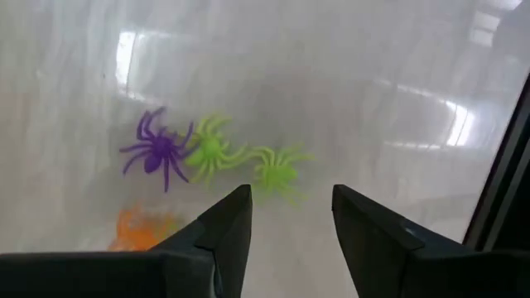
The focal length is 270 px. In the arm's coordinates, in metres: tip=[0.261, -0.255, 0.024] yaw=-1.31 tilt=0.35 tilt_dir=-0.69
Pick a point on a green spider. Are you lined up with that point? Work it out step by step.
Green spider: at (277, 173)
Where the gripper would land: (282, 190)
Offset right in the image: about -0.003 m
Offset up in the image: about 0.008 m
Image right, in the arm's axes = (cos(yaw), sin(yaw)) = (cos(-1.31), sin(-1.31)) = (0.258, -0.966)
Image up, in the arm's axes = (-sin(yaw), cos(yaw)) = (0.966, 0.258)
Move = offset right * image right + offset up * image up = -0.003 * (0.258, -0.966) + 0.008 * (0.966, 0.258) = (0.007, 0.005) m
Goal = tip + move = (0.261, -0.255) + (0.007, 0.005) = (0.268, -0.250) m
Length of the move = sqrt(0.007^2 + 0.005^2) = 0.009 m
Lined up (within 0.02 m)? 0.009 < 0.02, so yes
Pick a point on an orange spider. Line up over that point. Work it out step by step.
Orange spider: at (144, 228)
Where the gripper would land: (282, 190)
Offset right in the image: about -0.059 m
Offset up in the image: about -0.011 m
Image right, in the arm's axes = (cos(yaw), sin(yaw)) = (cos(-1.31), sin(-1.31)) = (0.258, -0.966)
Image up, in the arm's axes = (-sin(yaw), cos(yaw)) = (0.966, 0.258)
Move = offset right * image right + offset up * image up = -0.059 * (0.258, -0.966) + (-0.011) * (0.966, 0.258) = (-0.026, 0.054) m
Goal = tip + move = (0.261, -0.255) + (-0.026, 0.054) = (0.235, -0.201) m
Length of the move = sqrt((-0.026)^2 + 0.054^2) = 0.060 m
Lined up to begin with (within 0.02 m)? 0.060 >= 0.02, so no
